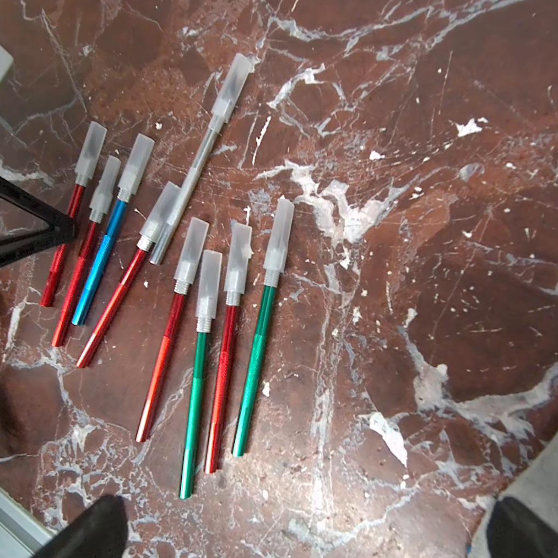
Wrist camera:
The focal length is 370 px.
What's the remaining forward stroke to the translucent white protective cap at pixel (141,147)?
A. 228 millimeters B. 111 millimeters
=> A.
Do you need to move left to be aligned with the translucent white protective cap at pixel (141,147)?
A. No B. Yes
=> B.
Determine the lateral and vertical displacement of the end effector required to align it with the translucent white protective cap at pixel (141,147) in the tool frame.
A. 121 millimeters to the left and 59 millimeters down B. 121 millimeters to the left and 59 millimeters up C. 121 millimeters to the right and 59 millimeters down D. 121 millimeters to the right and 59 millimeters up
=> B.
